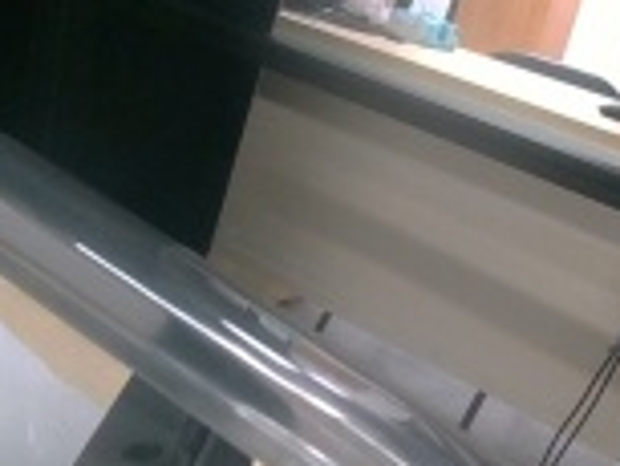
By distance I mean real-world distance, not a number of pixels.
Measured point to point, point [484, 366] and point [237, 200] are 0.6 meters apart.
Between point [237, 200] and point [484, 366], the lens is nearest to point [484, 366].
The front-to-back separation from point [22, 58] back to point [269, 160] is 0.3 meters.
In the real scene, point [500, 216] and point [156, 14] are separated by 0.6 meters, point to point.
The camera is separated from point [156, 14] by 1.4 meters.
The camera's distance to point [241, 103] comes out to 1.3 meters.
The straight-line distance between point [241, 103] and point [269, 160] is 0.4 meters.
